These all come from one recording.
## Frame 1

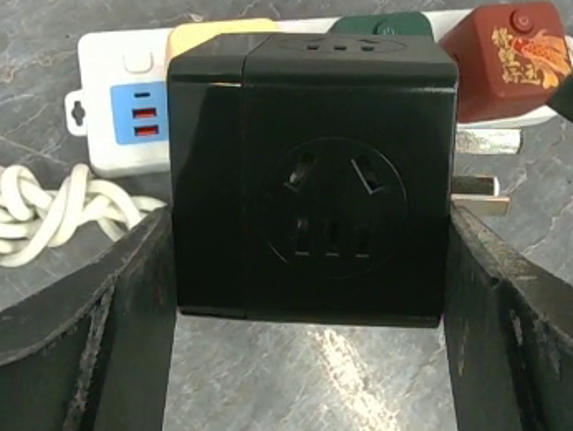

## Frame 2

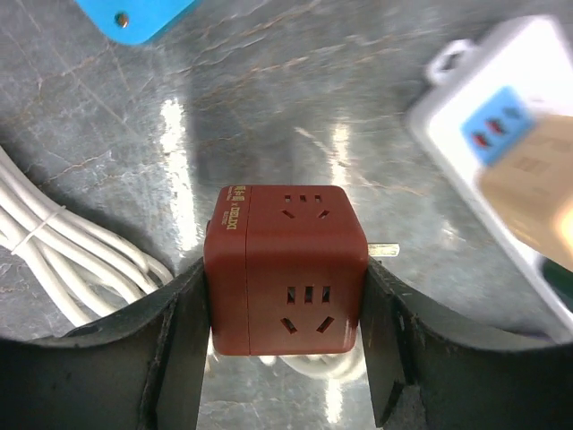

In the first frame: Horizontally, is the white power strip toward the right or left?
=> left
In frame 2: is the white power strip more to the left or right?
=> right
